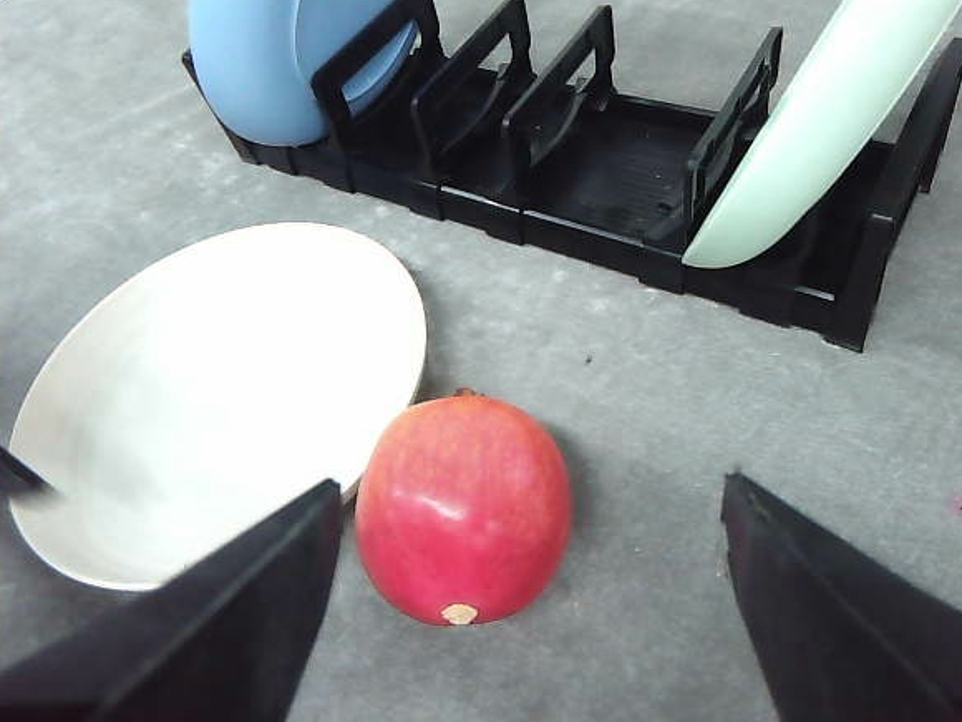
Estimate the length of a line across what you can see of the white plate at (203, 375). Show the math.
Actual size ≈ 19.4 cm
Opposite edges: (41, 478), (419, 300)
Size in pixels = √((419 - 41)² + (478 - 300)²) = 418 px
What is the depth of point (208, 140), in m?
0.52
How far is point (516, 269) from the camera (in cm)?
39.3
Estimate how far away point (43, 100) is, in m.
0.60
